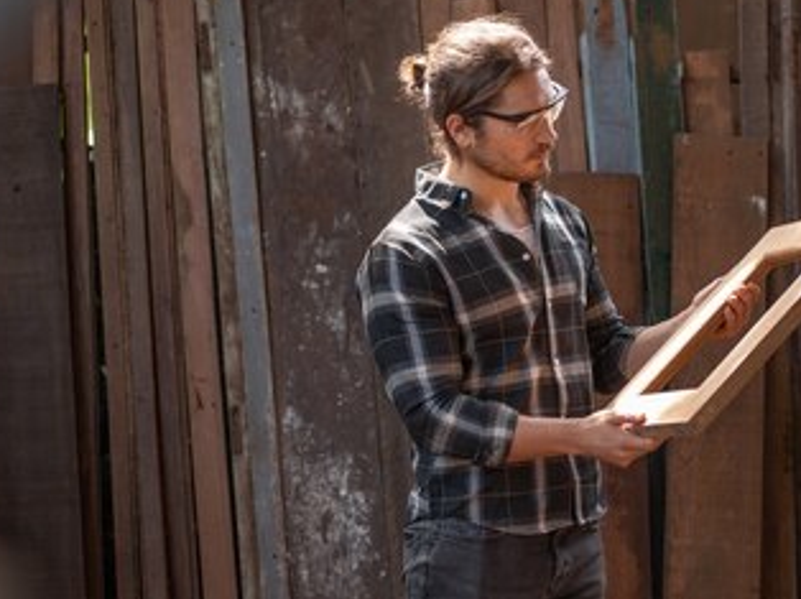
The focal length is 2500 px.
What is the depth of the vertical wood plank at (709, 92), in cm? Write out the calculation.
Endpoints: (707, 50), (710, 134)
Physical size ≈ 18.0 cm
Apparent size = √((710 - 707)² + (134 - 50)²) = 84 px
Depth = focal length · physical size / apparent size = 2500 · 18.0 / 84 = 535.7 cm
